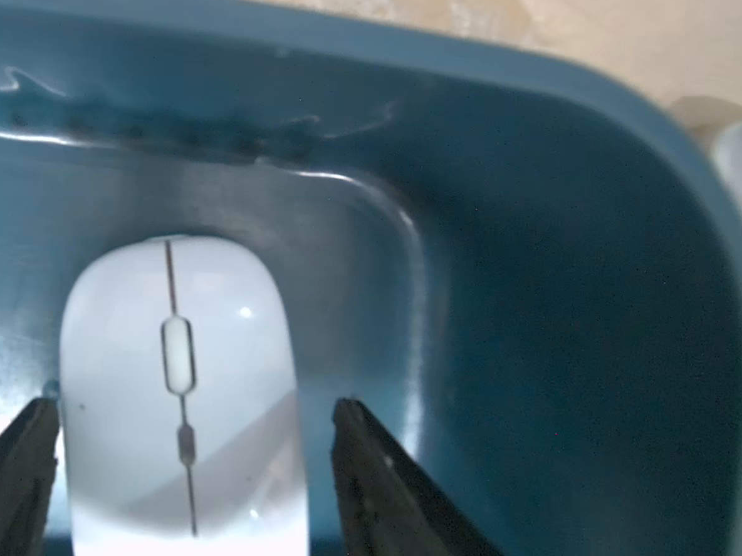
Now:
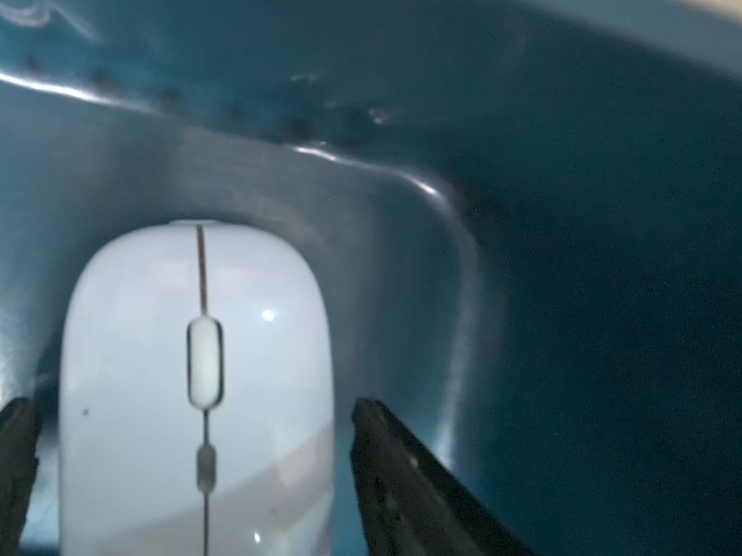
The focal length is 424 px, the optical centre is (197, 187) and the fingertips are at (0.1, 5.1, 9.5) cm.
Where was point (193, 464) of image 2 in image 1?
[175, 442]
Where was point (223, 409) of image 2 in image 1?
[197, 393]
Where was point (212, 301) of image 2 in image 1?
[180, 303]
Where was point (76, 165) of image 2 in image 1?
[63, 199]
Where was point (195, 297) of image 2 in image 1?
[166, 301]
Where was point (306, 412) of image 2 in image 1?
[272, 389]
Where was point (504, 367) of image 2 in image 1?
[455, 338]
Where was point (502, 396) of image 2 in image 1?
[459, 369]
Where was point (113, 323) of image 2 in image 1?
[99, 329]
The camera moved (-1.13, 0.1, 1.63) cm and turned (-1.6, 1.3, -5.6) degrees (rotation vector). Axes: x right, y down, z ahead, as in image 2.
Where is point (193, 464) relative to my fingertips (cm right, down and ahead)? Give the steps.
Same point in image 1: (175, 442)
Lens distortion: small
Corrected for the turn = (175, 442) rotated by (1.6, -1.3, 5.6) degrees = (142, 423)
Shift in x = 142 - 193 = -51 px
Pixels from centre = 142 - 197 = -55 px
Depth = (focal length · move right - pixels from centre · move ahead) / shift = (424 · (-1.13) - (-55) · 1.63) / (-51) = (-479.12 - (-89.65)) / (-51) = -389.47 / (-51) = 7.6 cm
Right of the camera ≈ -0.1 cm
Down from the camera ≈ 4.7 cm
Offset = (right, down, depth) - fingertips = (-0.1, 4.7, 7.6) - (0.1, 5.1, 9.5) = (-0.2, -0.4, -1.9) cm
If I closed now, would that point be between the fingertips? maybe
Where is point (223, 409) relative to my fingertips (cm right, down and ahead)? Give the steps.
Same point in image 1: (197, 393)
Lens distortion: small
Corrected for the turn = (197, 393) rotated by (1.6, -1.3, 5.6) degrees = (168, 377)
Shift in x = 168 - 223 = -55 px
Pixels from centre = 168 - 197 = -29 px
Depth = (focal length · move right - pixels from centre · move ahead) / shift = (424 · (-1.13) - (-29) · 1.63) / (-55) = (-479.12 - (-47.27)) / (-55) = -431.85 / (-55) = 7.9 cm
Right of the camera ≈ 0.5 cm
Down from the camera ≈ 3.8 cm
Offset = (right, down, depth) - fingertips = (0.5, 3.8, 7.9) - (0.1, 5.1, 9.5) = (0.4, -1.3, -1.6) cm
If I closed now, would that point be between the fingertips? no
